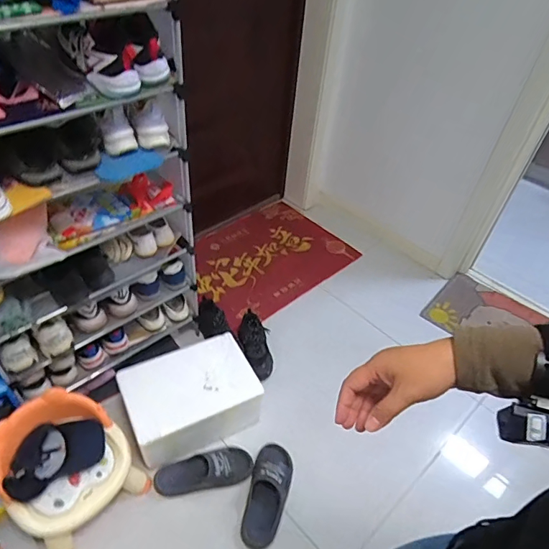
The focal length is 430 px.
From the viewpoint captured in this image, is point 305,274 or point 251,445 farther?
point 305,274

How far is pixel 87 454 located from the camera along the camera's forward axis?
1.178 m

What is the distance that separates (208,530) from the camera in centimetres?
119.3

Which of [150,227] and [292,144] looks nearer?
[150,227]

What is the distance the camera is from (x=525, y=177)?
217.8 cm

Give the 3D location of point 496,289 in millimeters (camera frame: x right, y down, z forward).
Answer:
(944, 65, 1901)

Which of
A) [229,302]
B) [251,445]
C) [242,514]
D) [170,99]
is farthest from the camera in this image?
[229,302]

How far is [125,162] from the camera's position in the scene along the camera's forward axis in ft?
3.458

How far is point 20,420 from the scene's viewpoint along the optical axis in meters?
1.080

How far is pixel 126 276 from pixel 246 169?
1219 millimetres

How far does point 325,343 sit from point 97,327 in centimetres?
81.8

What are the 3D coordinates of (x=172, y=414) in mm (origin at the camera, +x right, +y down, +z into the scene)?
(-311, 423, 1271)

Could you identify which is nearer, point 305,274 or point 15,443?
point 15,443

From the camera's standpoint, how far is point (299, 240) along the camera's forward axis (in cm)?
213.3

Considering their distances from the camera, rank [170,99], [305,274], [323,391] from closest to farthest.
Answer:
[170,99], [323,391], [305,274]

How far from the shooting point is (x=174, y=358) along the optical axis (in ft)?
4.391

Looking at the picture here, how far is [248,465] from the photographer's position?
51.97 inches

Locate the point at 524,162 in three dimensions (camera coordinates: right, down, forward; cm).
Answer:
(115.6, -52.1, 210.4)

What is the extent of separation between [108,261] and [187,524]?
79.9 centimetres

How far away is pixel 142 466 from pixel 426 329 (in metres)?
1.190

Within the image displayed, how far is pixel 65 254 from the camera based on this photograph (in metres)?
1.056

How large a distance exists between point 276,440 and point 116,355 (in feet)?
2.043

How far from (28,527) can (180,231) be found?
36.00 inches
